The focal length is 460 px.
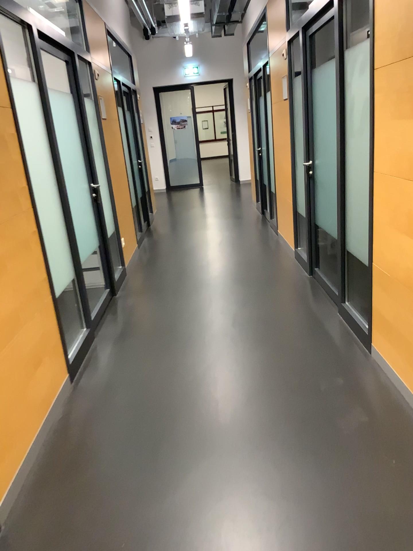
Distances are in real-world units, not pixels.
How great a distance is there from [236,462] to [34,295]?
125cm

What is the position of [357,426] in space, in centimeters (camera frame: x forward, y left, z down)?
(212, -70, 72)

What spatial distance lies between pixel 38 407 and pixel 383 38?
7.61 feet

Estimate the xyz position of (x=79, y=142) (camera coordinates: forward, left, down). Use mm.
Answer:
(3746, 1029, -1040)

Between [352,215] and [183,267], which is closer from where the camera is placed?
[352,215]

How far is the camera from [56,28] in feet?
10.3

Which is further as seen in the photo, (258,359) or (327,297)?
(327,297)

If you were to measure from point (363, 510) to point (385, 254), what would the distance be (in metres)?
1.24

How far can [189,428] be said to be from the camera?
2.22 metres

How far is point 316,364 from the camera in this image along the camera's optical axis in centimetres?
269

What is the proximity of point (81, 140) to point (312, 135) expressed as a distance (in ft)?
6.25

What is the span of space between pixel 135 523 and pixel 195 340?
61.5 inches

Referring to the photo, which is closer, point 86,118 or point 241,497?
point 241,497

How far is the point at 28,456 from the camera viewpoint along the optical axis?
82.8 inches

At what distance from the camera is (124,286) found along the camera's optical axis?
4.42 meters

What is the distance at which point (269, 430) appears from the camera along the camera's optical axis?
7.05ft

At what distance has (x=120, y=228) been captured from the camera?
4.83m

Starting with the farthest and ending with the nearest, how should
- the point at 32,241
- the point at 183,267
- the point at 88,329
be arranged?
the point at 183,267 > the point at 88,329 > the point at 32,241

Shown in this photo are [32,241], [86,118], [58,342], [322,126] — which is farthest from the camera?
[86,118]

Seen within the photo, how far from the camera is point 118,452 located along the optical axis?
2104 mm

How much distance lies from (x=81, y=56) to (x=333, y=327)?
2.97 metres

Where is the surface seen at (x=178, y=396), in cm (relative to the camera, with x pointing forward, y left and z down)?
(251, 15, 69)

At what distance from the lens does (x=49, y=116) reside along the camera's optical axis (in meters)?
2.84
